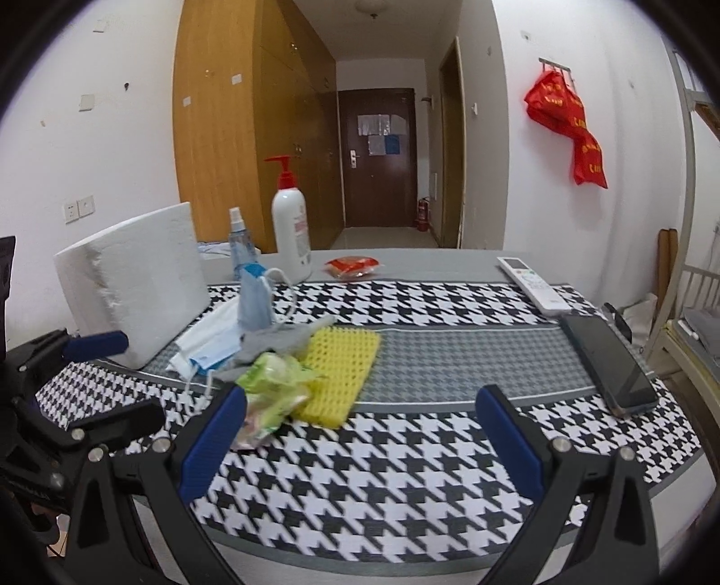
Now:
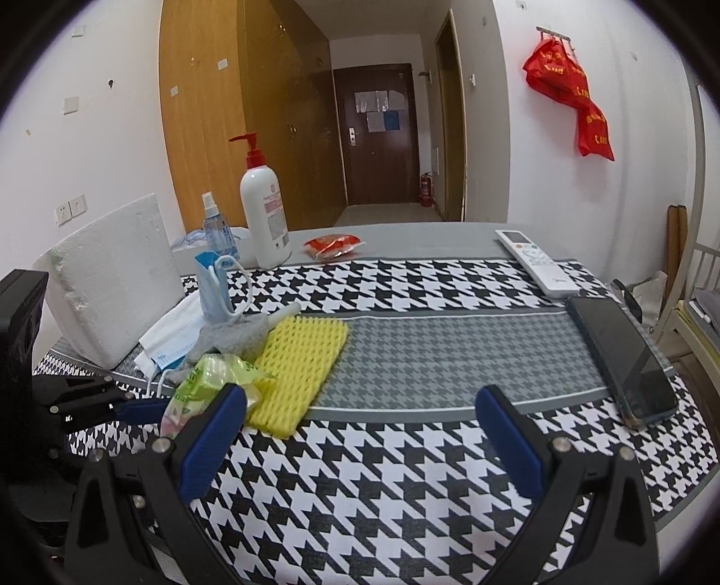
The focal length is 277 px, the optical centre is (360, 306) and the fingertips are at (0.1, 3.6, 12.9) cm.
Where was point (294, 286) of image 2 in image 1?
[321, 301]
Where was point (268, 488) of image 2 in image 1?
[325, 471]
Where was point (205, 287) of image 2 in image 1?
[248, 295]
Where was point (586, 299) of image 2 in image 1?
[577, 317]
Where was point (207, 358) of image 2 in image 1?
[268, 356]
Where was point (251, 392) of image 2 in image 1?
[302, 389]
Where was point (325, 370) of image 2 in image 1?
[366, 371]
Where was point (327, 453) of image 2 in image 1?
[375, 438]
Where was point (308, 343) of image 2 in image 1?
[348, 349]
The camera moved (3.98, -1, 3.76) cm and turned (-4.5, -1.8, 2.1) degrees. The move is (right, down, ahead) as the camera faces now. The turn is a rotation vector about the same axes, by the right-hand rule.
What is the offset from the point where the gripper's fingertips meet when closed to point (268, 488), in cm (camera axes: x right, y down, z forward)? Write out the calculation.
Same point in image 1: (325, 471)
Lens distortion: too large to triangulate
Depth by eye ≈ 12.9 cm
Right of the camera ≈ -5.3 cm
Down from the camera ≈ 10.7 cm
From the fingertips = (right, down, depth) - fingertips = (-5.3, 10.7, 12.9) - (0.1, 3.6, 12.9) = (-5.4, 7.1, 0.0) cm
Would the fingertips close on that exact spot? no
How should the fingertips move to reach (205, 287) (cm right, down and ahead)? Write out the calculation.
Same point in image 1: (248, 295)
Lens distortion: too large to triangulate
Depth by eye ≈ 22.8 cm
Right of the camera ≈ -14.4 cm
Down from the camera ≈ -1.8 cm
From the fingertips = (right, down, depth) - fingertips = (-14.4, -1.8, 22.8) - (0.1, 3.6, 12.9) = (-14.5, -5.4, 9.9) cm
Would the fingertips close on that exact spot? no
